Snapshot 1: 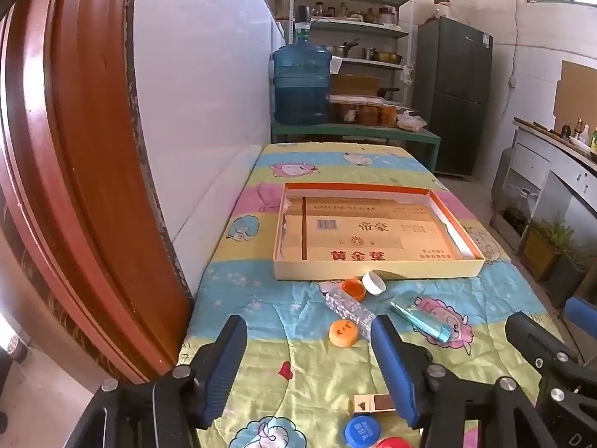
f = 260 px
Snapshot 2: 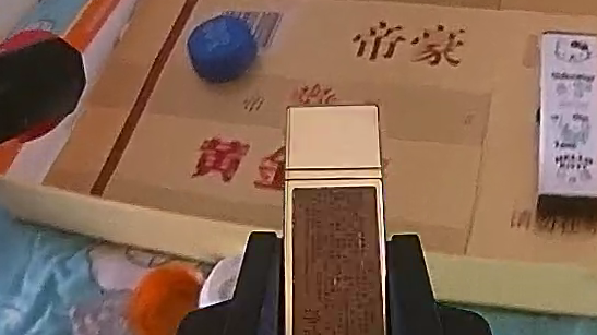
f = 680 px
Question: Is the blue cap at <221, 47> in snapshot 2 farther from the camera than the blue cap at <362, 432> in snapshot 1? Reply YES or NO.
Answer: YES.

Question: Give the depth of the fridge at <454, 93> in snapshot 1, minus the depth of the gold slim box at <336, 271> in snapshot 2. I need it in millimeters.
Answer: 1499 millimeters.

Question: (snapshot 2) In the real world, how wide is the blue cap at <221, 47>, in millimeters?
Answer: About 31 millimeters.

